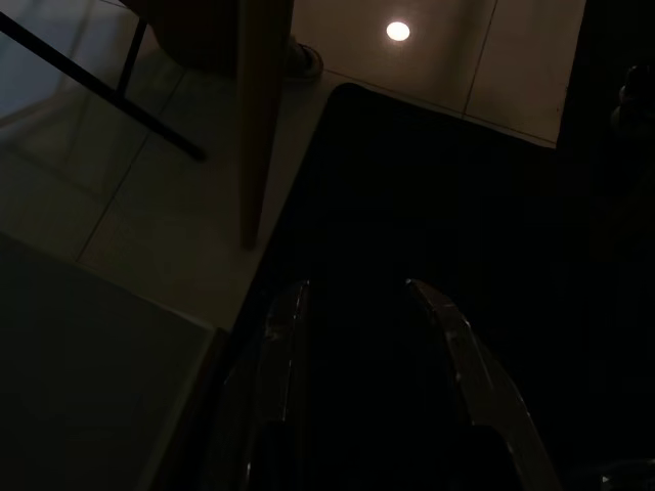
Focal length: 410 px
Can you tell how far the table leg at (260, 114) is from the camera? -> 47.7 centimeters
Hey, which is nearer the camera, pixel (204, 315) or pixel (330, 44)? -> Pixel (204, 315)
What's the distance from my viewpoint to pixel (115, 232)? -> 81.2 centimeters
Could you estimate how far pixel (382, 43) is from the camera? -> 96.9 centimeters
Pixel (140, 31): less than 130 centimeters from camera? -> Yes
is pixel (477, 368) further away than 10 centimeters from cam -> No
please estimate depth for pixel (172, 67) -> 93.0 centimeters
